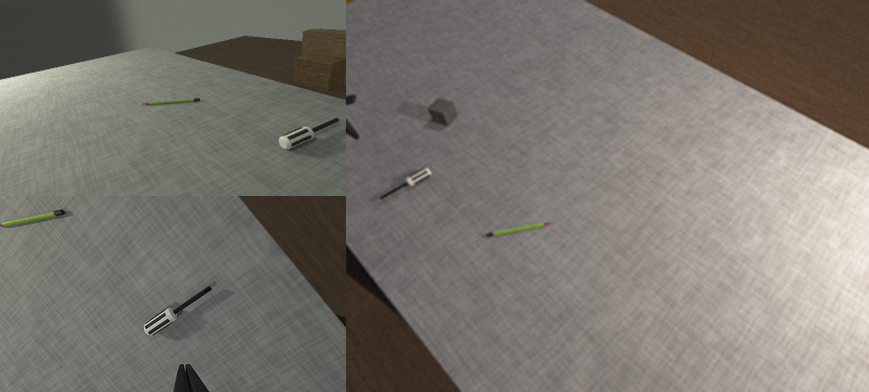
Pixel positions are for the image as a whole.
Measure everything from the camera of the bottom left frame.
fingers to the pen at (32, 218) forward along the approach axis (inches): 8
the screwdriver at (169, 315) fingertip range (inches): 5
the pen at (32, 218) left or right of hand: left
